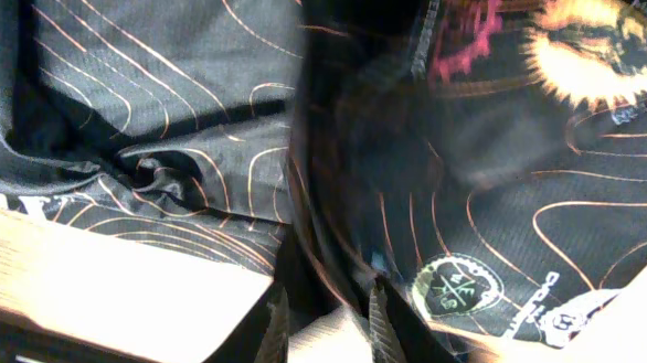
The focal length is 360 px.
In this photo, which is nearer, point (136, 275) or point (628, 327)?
point (628, 327)

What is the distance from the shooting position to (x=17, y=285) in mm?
256

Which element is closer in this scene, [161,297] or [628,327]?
[628,327]

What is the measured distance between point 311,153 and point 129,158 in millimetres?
96

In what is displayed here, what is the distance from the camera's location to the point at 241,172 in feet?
0.582

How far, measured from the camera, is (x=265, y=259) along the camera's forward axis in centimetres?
20.2

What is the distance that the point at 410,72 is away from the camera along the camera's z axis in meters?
0.133

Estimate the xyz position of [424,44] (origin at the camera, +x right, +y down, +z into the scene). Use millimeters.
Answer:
(36, -49, 128)

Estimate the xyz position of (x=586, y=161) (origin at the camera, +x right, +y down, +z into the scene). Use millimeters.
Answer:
(101, -8, 135)

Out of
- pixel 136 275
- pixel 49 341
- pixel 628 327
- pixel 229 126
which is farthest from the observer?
pixel 49 341

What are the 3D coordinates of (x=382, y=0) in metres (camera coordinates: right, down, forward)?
(0.021, -0.064, 0.124)

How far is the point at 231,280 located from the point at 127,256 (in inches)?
2.63

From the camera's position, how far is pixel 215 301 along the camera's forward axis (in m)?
0.232

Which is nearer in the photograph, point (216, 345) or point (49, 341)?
point (216, 345)

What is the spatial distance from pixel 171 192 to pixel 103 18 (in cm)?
8.2

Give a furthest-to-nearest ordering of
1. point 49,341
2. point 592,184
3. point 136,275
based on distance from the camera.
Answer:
point 49,341 → point 136,275 → point 592,184

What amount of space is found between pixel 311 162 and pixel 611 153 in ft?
0.378

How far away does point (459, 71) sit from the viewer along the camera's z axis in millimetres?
128

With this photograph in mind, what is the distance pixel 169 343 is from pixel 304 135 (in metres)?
0.207

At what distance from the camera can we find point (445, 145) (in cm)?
14.1

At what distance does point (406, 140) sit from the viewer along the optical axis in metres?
0.144

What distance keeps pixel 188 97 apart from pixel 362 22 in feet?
0.276

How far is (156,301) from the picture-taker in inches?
9.48
